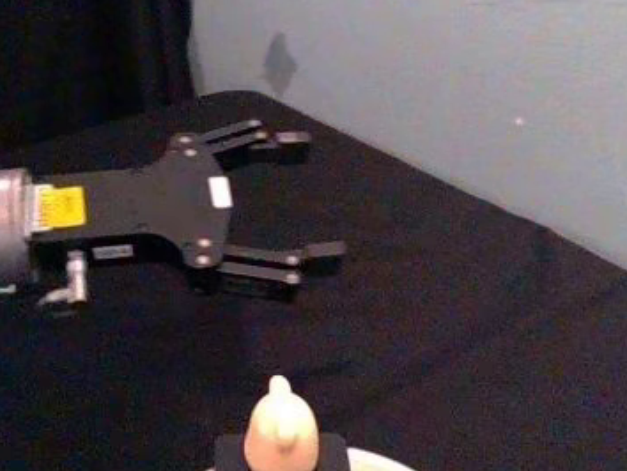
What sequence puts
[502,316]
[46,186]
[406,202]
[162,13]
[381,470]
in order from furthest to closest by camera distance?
[162,13]
[406,202]
[502,316]
[46,186]
[381,470]

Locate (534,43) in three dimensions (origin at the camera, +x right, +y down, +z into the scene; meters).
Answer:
(0.154, -0.136, 0.507)

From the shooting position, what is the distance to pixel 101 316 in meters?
0.478

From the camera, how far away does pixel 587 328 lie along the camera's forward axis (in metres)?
0.446

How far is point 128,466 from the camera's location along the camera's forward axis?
36.5 cm

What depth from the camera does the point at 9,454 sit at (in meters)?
0.372

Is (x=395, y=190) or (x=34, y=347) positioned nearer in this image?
(x=34, y=347)

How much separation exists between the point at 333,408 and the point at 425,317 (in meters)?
0.101

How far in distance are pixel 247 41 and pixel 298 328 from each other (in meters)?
0.481

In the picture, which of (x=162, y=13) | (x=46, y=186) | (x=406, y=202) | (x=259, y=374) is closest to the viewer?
(x=46, y=186)

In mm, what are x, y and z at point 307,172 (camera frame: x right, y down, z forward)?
(-7, -59, 653)

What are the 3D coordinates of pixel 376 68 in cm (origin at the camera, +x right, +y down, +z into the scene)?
(5.7, -15.6, 65.8)

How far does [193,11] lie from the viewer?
0.922 metres

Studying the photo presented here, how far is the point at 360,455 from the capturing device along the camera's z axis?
0.279 m

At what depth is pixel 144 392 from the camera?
414 mm

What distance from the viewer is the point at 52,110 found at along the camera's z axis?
3.048 ft

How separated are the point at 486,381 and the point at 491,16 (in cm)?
27.4

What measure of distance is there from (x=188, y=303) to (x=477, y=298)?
0.648ft

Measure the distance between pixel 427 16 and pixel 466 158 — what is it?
12.2 centimetres

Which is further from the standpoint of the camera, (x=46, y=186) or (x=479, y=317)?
(x=479, y=317)

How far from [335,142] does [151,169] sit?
37.5cm

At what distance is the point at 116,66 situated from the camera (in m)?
0.945
